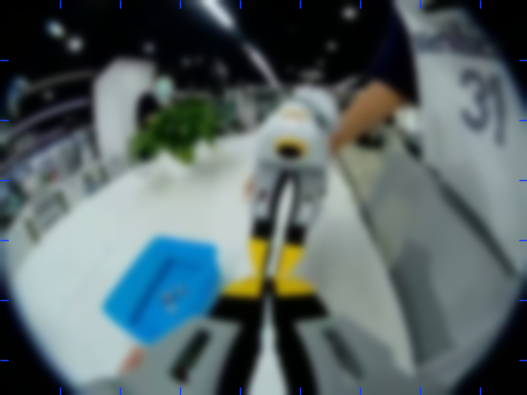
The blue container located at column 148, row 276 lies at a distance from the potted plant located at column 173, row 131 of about 494 millimeters.
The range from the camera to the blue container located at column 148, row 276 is 209 millimeters.
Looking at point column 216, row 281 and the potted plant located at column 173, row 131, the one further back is the potted plant located at column 173, row 131.
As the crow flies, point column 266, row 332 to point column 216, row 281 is 110 millimeters.
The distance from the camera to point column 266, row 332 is 161 millimeters.
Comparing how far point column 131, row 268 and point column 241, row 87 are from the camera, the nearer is point column 131, row 268.
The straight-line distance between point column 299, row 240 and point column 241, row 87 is 6014 millimeters.
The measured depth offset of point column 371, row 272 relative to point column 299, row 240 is 50 millimeters.
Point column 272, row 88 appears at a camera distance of 4844 millimeters.
